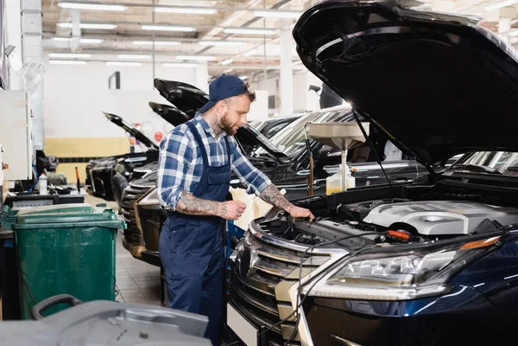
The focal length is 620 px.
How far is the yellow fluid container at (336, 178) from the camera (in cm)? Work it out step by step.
Edges: (340, 164), (340, 191)
True size ≈ 18.9 cm
Size in the image = 191 − 164 = 27 px
Depth = focal length × true size / size in the image = 620 × 18.9 / 27 = 434.0 cm
